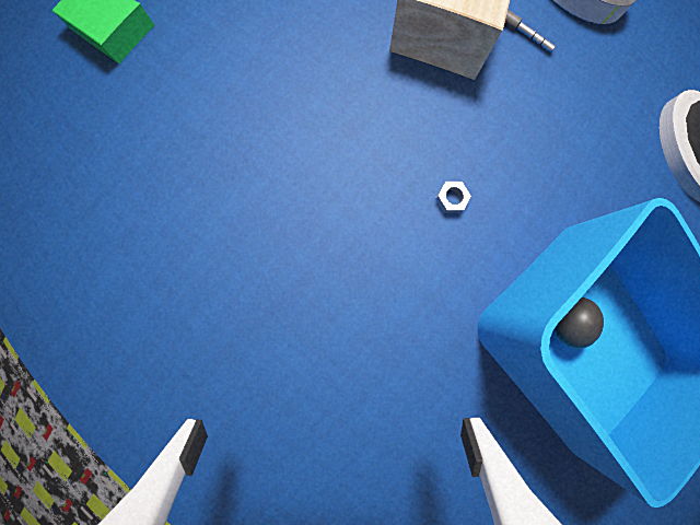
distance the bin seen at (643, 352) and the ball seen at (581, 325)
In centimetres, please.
Estimated: 8.0 cm.
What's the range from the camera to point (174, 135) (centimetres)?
22.5 cm from the camera.
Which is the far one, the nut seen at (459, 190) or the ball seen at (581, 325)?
That's the nut.
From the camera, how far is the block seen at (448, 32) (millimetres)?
Estimated at 188 mm.
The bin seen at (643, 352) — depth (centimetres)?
The camera is 20.8 cm from the bin seen at (643, 352).
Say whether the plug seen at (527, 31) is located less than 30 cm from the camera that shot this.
Yes.
